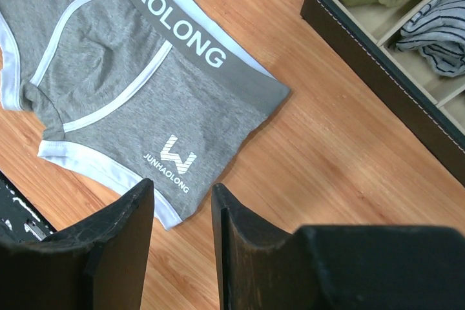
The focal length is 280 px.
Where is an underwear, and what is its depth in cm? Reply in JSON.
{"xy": [148, 95], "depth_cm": 27.7}
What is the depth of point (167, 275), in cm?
29.6
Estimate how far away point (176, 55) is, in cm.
26.9
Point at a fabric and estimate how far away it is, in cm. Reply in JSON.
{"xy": [436, 29], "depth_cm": 18.2}
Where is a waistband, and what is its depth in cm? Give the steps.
Pixel: (177, 19)
Edge pixels: (194, 63), (223, 31)
Size in the image = √((223 − 194)² + (63 − 31)²) = 43 px
Actual size ≈ 4.1 cm
Distance = focal length × actual size ÷ size in the image = 280 × 4.1 ÷ 43 = 26.7 cm
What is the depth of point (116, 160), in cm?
29.3
